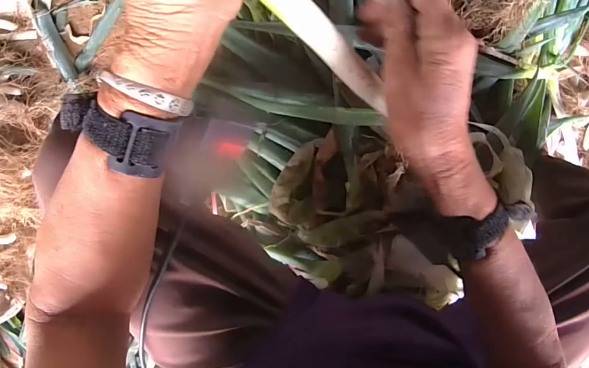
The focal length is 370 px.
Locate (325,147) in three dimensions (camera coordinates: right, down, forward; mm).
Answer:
(46, -53, 540)

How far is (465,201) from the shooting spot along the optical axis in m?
0.221

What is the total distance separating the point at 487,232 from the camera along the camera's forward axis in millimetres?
229

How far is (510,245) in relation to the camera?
23.3 centimetres

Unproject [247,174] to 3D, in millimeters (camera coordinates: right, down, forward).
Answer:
(-74, -14, 586)

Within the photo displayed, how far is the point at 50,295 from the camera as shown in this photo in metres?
0.202

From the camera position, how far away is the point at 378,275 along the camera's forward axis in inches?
20.46

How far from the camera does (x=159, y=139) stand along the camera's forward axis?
187 millimetres

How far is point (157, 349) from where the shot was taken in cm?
30.7

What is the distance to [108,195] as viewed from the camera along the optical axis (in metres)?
0.191

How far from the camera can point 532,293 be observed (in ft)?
0.772

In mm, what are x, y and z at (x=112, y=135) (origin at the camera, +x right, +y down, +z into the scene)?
(-95, -27, 177)
